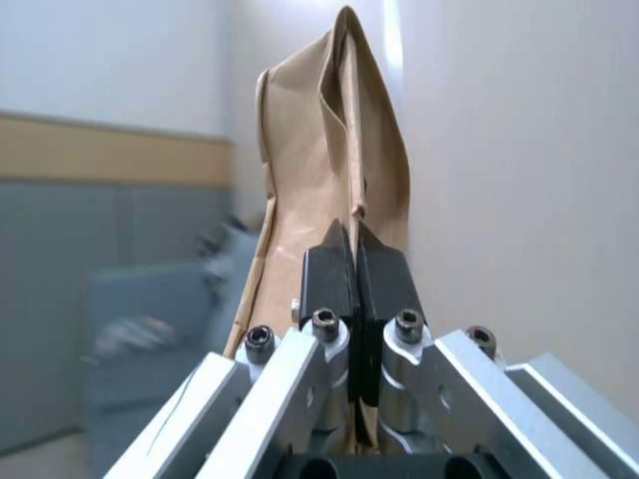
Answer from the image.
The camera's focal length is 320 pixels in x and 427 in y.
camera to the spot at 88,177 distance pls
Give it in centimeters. 159.4 centimeters
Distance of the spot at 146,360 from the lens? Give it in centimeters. 134.5 centimeters
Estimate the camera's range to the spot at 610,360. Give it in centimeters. 61.5 centimeters
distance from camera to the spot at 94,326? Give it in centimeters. 147.0 centimeters
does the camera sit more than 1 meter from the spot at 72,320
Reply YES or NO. YES
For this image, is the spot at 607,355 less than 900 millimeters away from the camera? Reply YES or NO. YES
